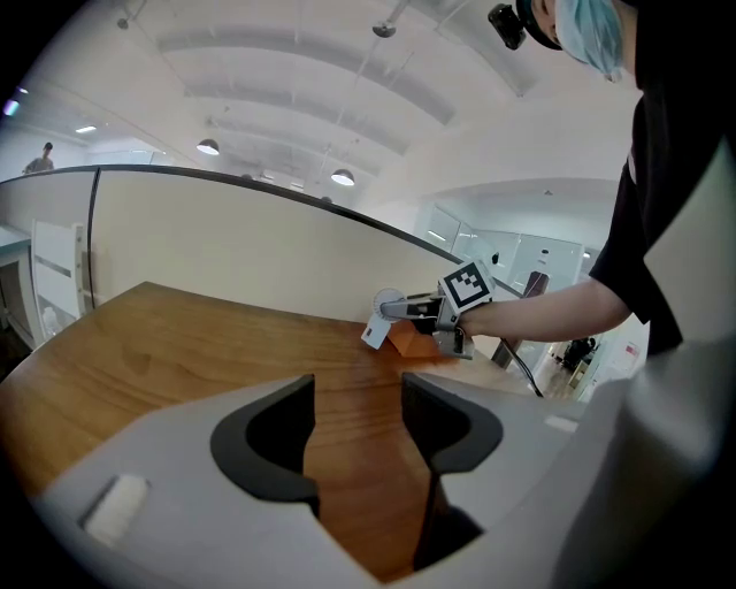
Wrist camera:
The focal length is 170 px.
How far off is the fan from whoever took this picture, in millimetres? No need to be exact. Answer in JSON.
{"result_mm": 359}
